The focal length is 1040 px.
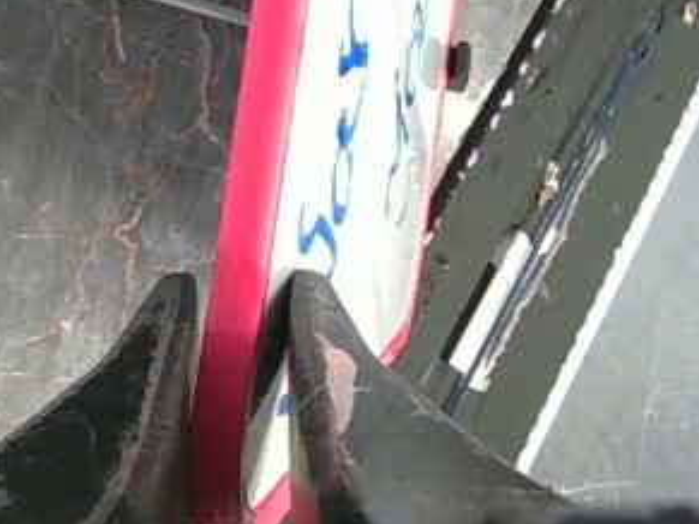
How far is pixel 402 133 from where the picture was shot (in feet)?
0.766

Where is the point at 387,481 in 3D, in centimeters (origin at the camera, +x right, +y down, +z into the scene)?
(0.3, 1.7, 8.4)

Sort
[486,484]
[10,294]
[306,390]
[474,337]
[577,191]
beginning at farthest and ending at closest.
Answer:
[577,191]
[474,337]
[10,294]
[306,390]
[486,484]

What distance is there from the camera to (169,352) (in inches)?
4.51

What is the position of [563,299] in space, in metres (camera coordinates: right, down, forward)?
(0.098, 0.016, 0.497)

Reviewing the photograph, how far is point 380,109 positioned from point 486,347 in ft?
0.930

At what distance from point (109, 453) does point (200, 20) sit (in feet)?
0.902

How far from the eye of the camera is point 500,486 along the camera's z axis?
3.35 inches

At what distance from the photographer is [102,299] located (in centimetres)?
33.3

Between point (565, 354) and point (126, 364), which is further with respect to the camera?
point (565, 354)

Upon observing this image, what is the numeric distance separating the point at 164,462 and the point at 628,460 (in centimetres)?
49.0

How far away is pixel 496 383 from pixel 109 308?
20.0 centimetres

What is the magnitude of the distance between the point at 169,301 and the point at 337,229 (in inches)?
1.60

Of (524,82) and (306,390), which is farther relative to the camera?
(524,82)

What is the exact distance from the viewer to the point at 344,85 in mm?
152

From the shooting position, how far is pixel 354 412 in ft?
0.325

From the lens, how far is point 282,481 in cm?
14.3

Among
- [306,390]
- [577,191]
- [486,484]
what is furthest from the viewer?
[577,191]

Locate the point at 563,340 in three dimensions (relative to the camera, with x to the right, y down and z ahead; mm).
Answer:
(98, 35, 501)

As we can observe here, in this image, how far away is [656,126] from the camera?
0.532 metres

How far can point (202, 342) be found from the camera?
121 millimetres

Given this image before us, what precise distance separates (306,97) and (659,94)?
438 mm

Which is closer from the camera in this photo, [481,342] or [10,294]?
[10,294]
